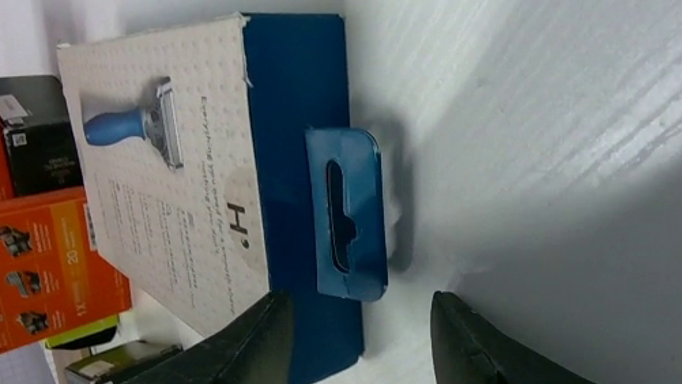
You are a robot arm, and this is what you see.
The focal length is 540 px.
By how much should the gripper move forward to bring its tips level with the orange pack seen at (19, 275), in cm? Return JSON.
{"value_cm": 10.9}
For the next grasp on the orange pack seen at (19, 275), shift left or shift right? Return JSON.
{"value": "left"}
